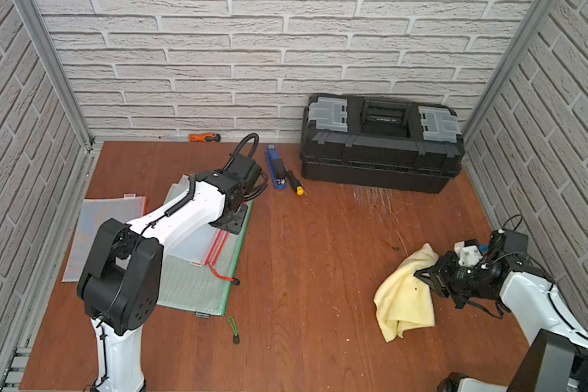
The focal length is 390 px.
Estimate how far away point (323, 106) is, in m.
1.080
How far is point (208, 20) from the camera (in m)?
0.969
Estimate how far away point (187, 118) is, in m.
1.210
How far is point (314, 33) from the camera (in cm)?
99.6
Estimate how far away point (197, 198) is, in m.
0.629
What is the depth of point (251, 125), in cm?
123.0
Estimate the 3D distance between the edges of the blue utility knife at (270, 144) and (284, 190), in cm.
14.4
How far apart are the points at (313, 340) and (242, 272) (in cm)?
22.4
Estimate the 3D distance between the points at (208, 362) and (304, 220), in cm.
42.2
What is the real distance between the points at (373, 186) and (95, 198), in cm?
77.9
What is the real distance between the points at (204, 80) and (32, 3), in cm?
43.9
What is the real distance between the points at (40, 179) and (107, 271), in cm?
61.9
